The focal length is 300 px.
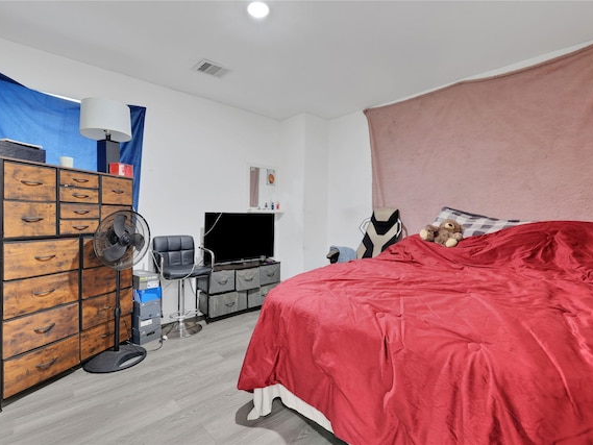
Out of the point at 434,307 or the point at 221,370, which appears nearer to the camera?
the point at 434,307

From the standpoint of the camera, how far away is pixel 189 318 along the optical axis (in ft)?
11.0

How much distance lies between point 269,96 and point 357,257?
7.12 ft

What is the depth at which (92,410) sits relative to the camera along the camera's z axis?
1.75 metres

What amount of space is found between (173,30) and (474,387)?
2.79 meters

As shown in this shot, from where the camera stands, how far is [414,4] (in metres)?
2.04

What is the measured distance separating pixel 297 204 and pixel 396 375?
125 inches

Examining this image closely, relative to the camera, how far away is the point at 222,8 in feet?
6.70

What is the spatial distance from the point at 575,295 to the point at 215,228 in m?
3.05

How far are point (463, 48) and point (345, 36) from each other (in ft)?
3.37

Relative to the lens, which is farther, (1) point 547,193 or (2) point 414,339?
(1) point 547,193

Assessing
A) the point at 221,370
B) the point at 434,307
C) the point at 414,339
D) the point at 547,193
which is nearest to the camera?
the point at 414,339

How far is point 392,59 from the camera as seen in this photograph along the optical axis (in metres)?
2.75

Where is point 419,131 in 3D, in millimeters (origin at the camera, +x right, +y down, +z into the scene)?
(1371, -1015, 3443)

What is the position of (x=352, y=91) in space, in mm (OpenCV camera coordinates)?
(624, -1468, 3416)

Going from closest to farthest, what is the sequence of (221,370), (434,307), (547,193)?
1. (434,307)
2. (221,370)
3. (547,193)

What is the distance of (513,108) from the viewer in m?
2.82

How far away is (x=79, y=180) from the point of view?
2.19 m

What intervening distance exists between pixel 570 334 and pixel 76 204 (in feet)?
9.26

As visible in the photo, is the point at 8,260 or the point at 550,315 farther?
the point at 8,260

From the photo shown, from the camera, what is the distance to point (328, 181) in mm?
4416

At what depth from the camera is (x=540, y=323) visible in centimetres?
114

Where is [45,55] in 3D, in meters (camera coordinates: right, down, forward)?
(-2.14, -1.42, 2.53)
